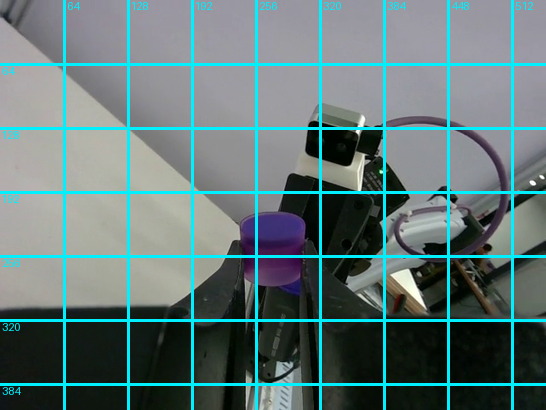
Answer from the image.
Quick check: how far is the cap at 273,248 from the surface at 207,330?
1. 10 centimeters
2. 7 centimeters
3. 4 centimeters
2
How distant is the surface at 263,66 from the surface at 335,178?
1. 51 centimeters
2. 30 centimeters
1
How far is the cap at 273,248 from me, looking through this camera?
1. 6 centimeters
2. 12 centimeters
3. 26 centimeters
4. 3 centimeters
2
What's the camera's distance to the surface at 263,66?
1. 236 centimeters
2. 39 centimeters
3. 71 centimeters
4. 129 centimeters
3
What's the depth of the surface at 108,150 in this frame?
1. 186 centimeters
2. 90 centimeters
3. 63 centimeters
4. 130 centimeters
3
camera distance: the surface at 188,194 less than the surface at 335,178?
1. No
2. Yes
1
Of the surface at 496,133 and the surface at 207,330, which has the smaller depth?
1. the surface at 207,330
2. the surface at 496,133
1
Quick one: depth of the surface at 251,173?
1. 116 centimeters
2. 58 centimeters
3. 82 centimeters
3
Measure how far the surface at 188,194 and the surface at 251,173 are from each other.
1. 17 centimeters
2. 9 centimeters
1
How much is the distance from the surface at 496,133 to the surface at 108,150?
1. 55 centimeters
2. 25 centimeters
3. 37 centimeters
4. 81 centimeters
4
